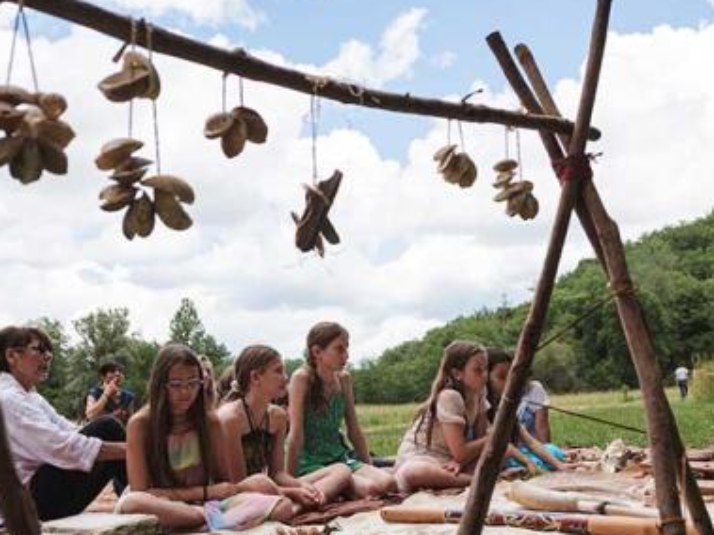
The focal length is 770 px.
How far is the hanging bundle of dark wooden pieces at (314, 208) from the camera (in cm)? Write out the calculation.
Opposite edges: (325, 178), (322, 256)
True span ≈ 25.3 cm
Apparent span = sqrt((325 - 322)^2 + (256 - 178)^2) = 78 px
Depth = focal length * true span / apparent span = 770 * 25.3 / 78 = 249.8 cm
